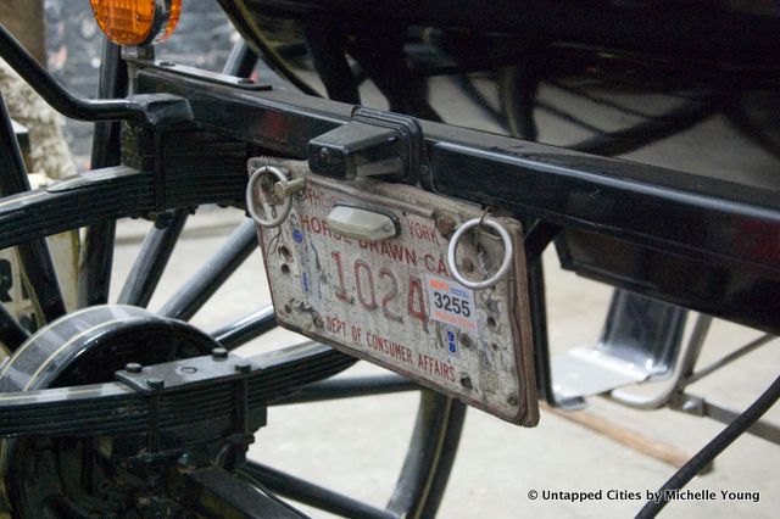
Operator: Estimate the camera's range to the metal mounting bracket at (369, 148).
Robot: 139 cm
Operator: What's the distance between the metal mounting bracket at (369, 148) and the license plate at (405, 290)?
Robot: 12 cm
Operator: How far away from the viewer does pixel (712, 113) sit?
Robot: 140 cm
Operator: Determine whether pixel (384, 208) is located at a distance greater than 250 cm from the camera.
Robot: no
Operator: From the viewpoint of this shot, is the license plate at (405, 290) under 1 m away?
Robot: no
